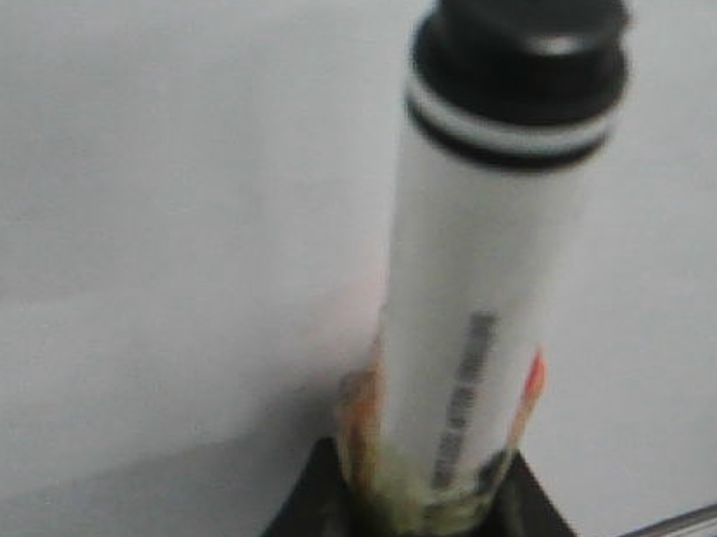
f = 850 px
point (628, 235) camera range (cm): 12
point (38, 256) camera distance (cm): 9
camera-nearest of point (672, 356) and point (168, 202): point (168, 202)
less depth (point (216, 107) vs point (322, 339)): point (216, 107)
